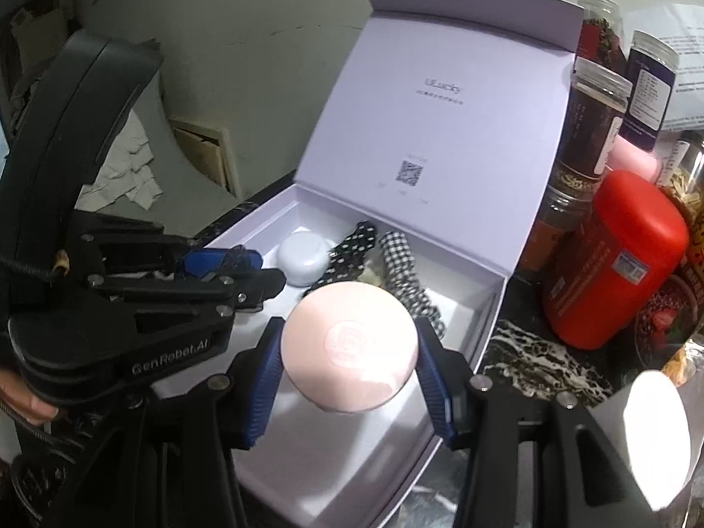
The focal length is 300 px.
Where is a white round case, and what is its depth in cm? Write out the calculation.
Location: (303, 257)
Edge pixels: (287, 284), (316, 233)
Span in the image = √((316 - 287)² + (284 - 233)²) = 59 px
Actual span ≈ 5.2 cm
Distance from the camera = focal length × actual span / span in the image = 300 × 5.2 / 59 = 26.4 cm
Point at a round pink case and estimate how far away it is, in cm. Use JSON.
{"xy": [351, 347], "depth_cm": 9.9}
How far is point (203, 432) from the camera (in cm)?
5.5
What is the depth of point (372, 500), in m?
0.146
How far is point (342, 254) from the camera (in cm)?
25.3
